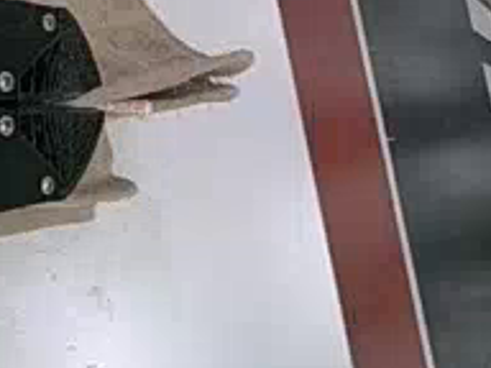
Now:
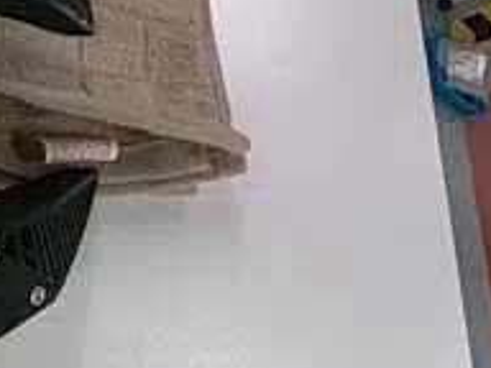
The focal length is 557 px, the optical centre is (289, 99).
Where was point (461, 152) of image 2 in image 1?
hidden
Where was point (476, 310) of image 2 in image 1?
hidden
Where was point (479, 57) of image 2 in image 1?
out of view
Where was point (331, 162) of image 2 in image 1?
out of view
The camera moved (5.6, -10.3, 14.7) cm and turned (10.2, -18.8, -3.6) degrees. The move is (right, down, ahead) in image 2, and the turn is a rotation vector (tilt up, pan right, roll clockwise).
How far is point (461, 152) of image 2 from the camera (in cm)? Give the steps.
In image 1: hidden, so can't triangulate
Depth by eye ≈ 212.2 cm
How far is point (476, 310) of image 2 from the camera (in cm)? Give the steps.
In image 1: hidden, so can't triangulate
Depth by eye ≈ 191.3 cm
